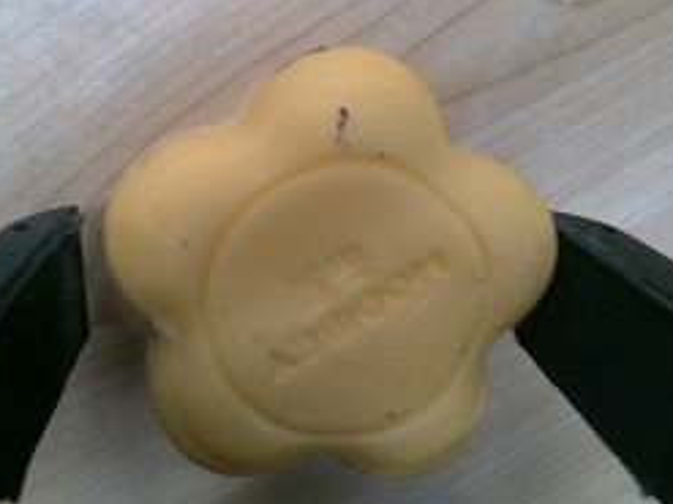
Query: Which is the closer of the two, the orange flower-shaped soap @ (320, 276) or point (47, 96)?
Result: The closer one is the orange flower-shaped soap @ (320, 276).
Query: Report the point-to-point distance between point (559, 306) and point (260, 401).
Result: Approximately 1.8 inches.
Query: Which one is less deep in the scene, point (260, 401) or point (559, 306)?
Result: Point (260, 401) is closest.
Query: Which would the camera see as farther away: point (489, 36) or point (325, 123)?
Result: It's point (489, 36).
Query: Along the viewing direction, how far away is point (404, 202)?
Result: Its depth is about 2.7 inches.
